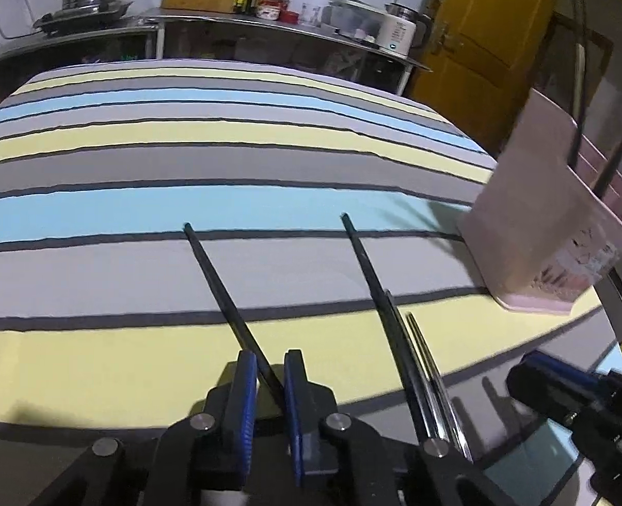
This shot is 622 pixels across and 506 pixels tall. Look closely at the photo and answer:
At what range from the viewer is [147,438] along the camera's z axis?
90 millimetres

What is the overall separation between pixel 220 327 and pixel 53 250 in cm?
10.4

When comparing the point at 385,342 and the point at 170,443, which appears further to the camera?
the point at 385,342

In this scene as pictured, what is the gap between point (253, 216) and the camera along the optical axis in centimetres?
18.7

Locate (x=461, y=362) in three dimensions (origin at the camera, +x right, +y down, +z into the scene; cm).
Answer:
(8.7, 5.9, 15.7)

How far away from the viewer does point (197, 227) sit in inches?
6.62

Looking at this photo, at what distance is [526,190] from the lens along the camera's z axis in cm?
18.5

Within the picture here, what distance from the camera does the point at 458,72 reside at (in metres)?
1.31

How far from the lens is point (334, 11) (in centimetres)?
117.9

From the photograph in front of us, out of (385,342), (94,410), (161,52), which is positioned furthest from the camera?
(161,52)

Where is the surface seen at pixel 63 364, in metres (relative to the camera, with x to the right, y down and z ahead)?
(-0.101, 0.045, 0.095)

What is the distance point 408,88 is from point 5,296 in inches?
64.86

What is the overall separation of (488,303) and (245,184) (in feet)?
0.62

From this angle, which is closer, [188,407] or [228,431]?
[228,431]

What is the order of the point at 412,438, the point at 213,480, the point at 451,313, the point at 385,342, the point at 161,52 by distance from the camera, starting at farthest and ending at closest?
the point at 161,52
the point at 451,313
the point at 385,342
the point at 412,438
the point at 213,480

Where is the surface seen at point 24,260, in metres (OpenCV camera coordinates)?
(-0.151, 0.001, 0.117)

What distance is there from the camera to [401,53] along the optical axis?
1.10 m

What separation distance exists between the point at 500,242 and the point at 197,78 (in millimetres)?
387

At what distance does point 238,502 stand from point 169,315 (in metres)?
0.08

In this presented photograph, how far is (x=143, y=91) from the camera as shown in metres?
0.29

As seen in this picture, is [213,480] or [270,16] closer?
[213,480]

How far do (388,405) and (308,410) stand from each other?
6.4cm

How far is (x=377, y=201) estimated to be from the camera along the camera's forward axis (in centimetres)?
23.8
